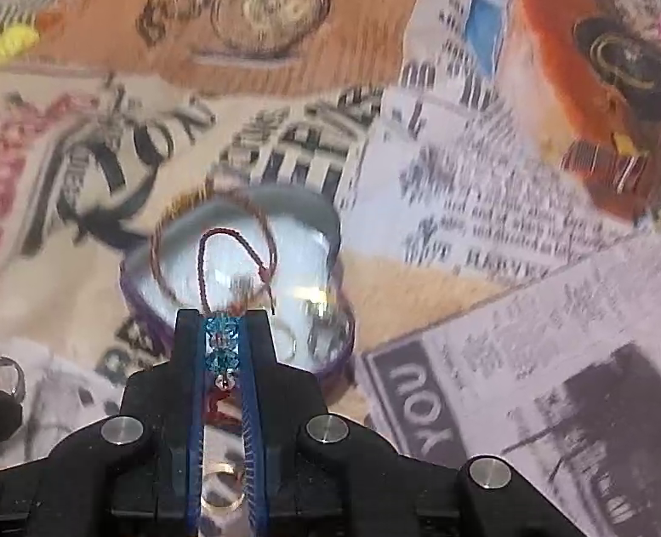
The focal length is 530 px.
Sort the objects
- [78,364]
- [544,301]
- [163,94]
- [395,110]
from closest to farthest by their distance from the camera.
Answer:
1. [78,364]
2. [544,301]
3. [395,110]
4. [163,94]

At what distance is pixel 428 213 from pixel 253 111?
0.474 feet

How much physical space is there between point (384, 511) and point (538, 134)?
461 mm

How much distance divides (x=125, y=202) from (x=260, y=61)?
0.280 metres

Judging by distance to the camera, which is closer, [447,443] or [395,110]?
[447,443]

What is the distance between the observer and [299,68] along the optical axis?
0.476 metres

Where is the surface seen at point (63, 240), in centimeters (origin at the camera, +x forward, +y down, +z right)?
(25.2, -1.3, -14.0)

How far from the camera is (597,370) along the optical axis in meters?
0.230

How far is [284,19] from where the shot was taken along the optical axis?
510 mm

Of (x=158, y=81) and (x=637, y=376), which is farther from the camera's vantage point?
(x=158, y=81)

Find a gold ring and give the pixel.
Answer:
[225, 488]

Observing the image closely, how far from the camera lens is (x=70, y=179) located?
29.7 cm

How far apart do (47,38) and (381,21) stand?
379mm

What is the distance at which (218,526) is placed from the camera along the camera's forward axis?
17.9 centimetres

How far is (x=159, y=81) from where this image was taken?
0.461 m

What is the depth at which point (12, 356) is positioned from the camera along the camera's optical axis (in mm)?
201

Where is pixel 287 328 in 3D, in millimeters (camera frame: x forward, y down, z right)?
(216, 25, -17)

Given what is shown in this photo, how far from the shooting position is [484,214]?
0.918 feet
